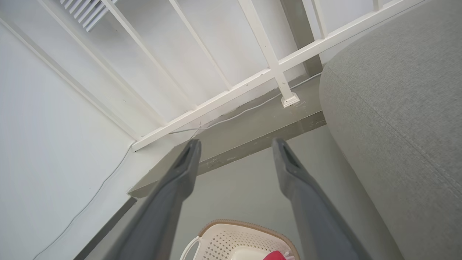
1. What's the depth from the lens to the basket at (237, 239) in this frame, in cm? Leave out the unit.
49.0
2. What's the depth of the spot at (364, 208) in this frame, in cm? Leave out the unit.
44.2
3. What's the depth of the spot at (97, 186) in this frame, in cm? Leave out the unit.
92.2
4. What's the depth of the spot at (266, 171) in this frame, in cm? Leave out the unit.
69.5
